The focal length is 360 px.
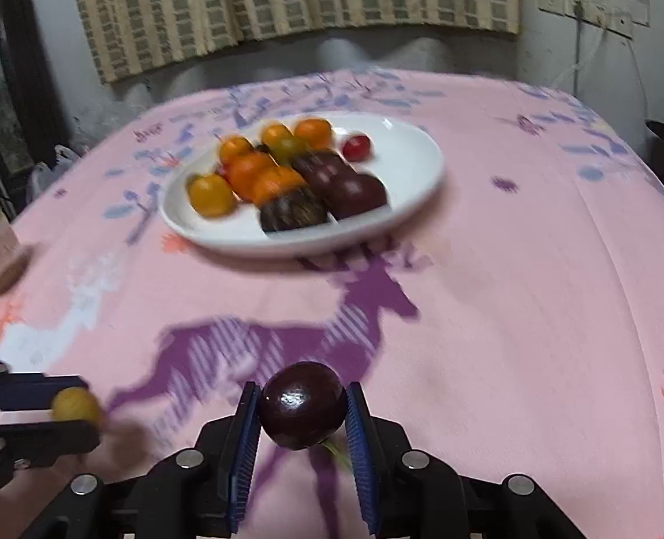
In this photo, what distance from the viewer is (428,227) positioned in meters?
0.260

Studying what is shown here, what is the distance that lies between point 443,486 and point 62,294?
33.9cm

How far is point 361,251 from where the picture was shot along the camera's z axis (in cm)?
24.8

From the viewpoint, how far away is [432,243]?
0.803 feet

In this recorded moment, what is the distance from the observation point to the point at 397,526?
63 millimetres

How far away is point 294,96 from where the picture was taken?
1.783ft

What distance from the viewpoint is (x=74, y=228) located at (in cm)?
34.7

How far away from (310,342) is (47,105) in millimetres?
1705

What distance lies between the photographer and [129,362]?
199 millimetres

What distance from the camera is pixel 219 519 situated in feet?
0.192

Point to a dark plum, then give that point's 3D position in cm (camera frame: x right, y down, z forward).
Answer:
(303, 412), at (-0.8, 4.3, 10.1)

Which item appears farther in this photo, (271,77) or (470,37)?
(271,77)

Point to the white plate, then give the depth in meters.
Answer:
[411,170], 0.306 meters

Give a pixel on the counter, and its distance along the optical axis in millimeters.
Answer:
(533, 285), 203 millimeters

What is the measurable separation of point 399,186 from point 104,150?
55.0 centimetres

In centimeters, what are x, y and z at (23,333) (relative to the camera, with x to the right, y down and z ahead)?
(-27.7, 5.1, 22.8)

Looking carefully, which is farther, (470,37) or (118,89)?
(118,89)

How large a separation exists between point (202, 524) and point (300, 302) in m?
0.165

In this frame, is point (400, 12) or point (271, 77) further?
point (271, 77)

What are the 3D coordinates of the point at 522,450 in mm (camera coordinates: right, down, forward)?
(91, 81, 133)
